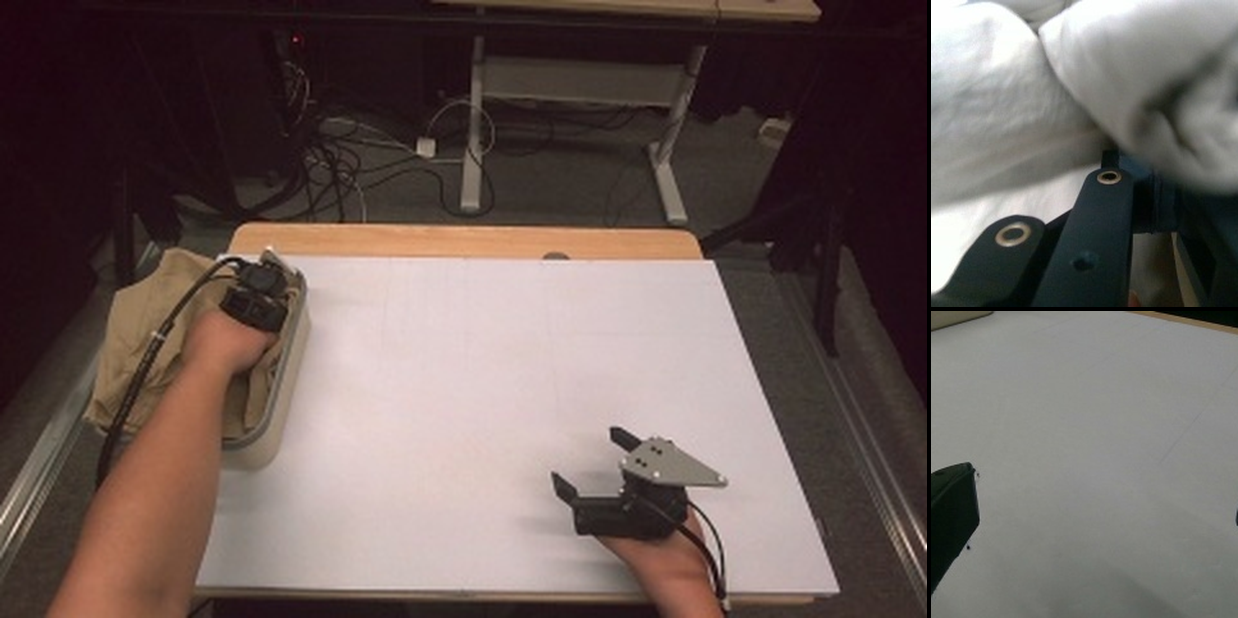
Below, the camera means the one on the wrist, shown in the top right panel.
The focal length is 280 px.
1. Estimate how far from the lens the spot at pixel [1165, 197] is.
It's about 3.7 inches away.
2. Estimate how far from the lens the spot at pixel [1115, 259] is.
It's about 2.1 inches away.
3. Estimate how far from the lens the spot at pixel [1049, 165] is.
It's about 5.3 inches away.
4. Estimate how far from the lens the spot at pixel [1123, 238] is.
It's about 2.3 inches away.
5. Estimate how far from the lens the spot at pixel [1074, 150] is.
It's about 5.3 inches away.
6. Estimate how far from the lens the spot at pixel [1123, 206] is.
It's about 2.7 inches away.
